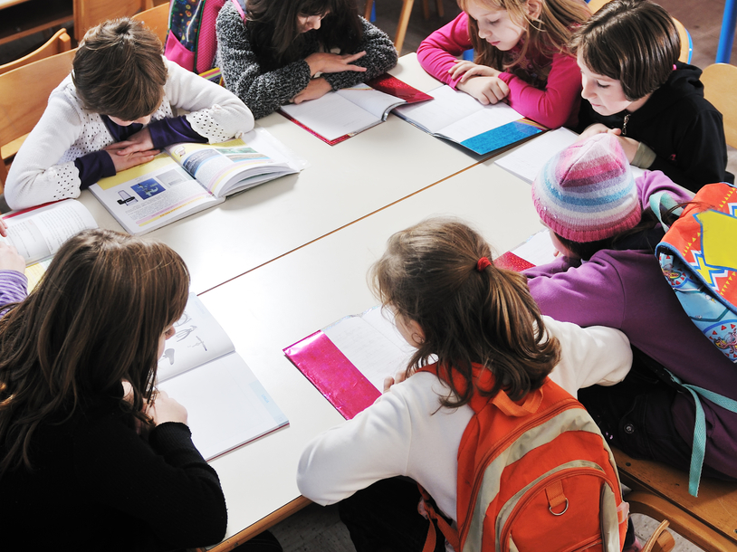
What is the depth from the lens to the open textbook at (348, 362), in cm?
129.7
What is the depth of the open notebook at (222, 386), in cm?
124.5
